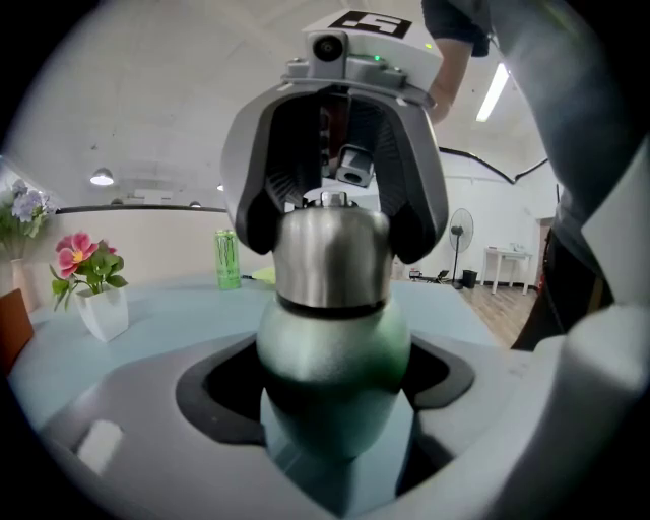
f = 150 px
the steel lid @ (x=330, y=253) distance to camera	0.06m.
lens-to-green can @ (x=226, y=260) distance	0.34m.
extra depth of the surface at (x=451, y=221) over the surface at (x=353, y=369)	2.39m.
